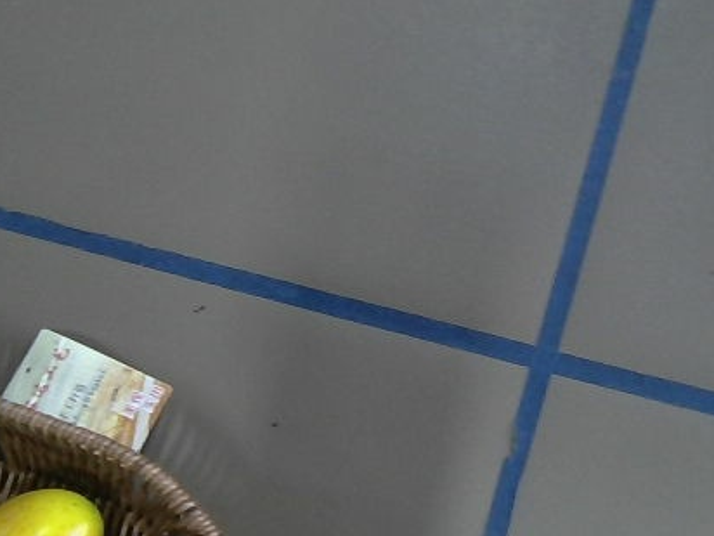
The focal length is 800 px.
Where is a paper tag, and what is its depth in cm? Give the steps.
Pixel: (66, 379)
Endpoints: (23, 362), (154, 420)
Size in pixels = √((154 - 23)² + (420 - 362)²) = 143 px
Physical size ≈ 6.9 cm
Distance = focal length × physical size / size in pixels = 800 × 6.9 / 143 = 38.6 cm
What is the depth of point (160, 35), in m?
0.381
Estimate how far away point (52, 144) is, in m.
0.386
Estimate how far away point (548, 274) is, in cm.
35.3
